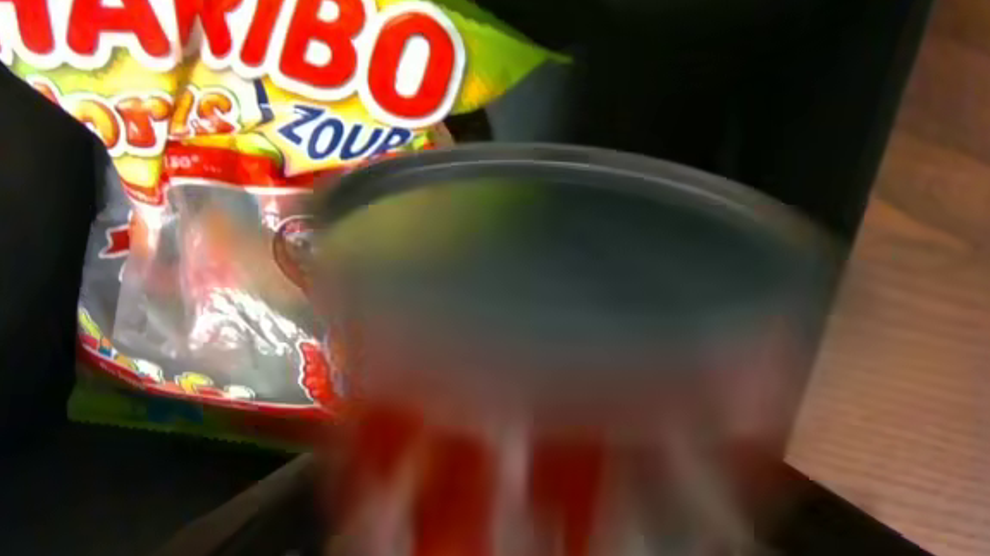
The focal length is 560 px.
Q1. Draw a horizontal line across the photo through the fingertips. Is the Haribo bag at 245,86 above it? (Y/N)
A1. Y.

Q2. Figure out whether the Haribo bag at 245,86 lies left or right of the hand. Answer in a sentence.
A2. The Haribo bag at 245,86 is positioned to the gripper's left.

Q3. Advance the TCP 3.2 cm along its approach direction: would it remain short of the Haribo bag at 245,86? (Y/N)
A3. Y

